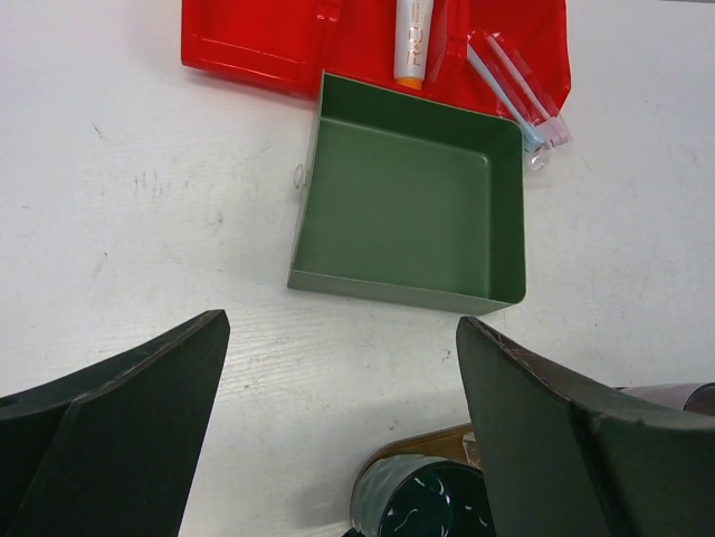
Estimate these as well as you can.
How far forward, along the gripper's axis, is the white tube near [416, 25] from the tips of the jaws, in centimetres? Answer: 37.6 centimetres
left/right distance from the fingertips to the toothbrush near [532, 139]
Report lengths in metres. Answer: right: 0.169 metres
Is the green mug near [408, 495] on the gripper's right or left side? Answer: right
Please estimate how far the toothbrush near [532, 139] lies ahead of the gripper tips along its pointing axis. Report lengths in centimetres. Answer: 28.2 centimetres
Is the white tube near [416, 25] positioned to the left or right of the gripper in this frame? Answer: right
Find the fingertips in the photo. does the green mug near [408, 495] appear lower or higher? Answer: lower
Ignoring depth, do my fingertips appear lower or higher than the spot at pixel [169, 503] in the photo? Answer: higher
